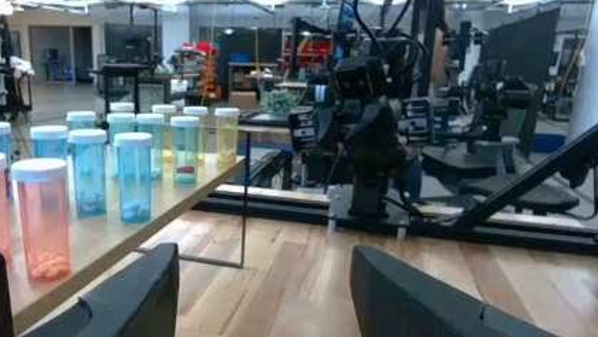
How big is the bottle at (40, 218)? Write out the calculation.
Actual size ≈ 6.3 cm
Edge pixels: (38, 158), (43, 277)
Size in pixels = sqrt((43 - 38)^2 + (277 - 158)^2) = 119 px
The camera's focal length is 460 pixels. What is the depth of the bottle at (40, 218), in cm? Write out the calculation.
Distance = focal length * actual size / size in pixels = 460 * 6.3 / 119 = 24.4 cm
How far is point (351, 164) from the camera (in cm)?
73.3
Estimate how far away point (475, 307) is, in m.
0.074
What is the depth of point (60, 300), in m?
0.240
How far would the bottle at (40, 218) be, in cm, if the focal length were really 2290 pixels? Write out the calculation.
Distance = focal length * actual size / size in pixels = 2290 * 6.3 / 119 = 121.2 cm
